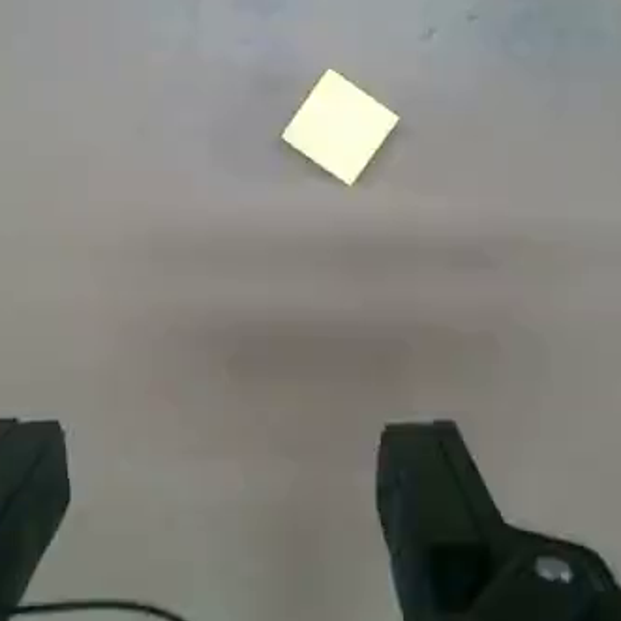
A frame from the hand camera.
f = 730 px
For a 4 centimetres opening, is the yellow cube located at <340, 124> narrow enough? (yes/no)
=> no
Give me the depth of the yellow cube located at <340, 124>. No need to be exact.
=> 52 centimetres
